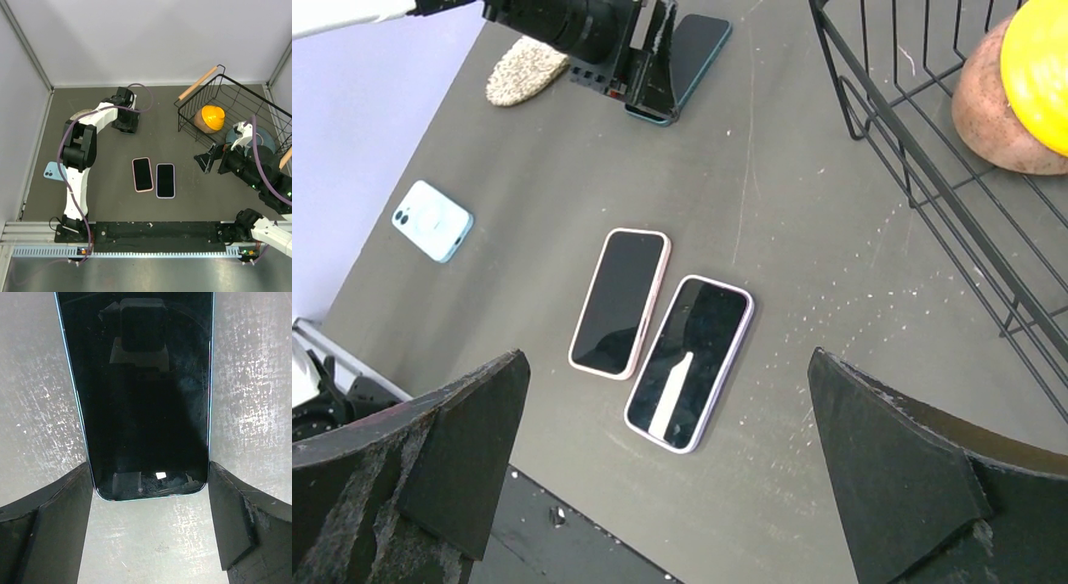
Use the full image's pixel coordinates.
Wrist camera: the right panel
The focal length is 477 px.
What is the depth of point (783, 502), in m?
0.366
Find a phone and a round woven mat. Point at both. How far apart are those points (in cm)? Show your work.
Phone: pixel (435, 220), depth ≈ 63.9 cm
Round woven mat: pixel (526, 72), depth ≈ 67.1 cm
Offset in the image plane ≈ 24.4 cm
Depth offset = 67.1 - 63.9 = 3.2 cm
Straight-line distance = √(offset in the image plane² + depth offset²) = √(24.4² + 3.2²) = 24.6 cm
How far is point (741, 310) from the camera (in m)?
0.418
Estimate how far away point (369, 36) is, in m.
0.675
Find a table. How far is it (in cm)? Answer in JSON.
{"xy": [667, 486], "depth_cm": 40.7}
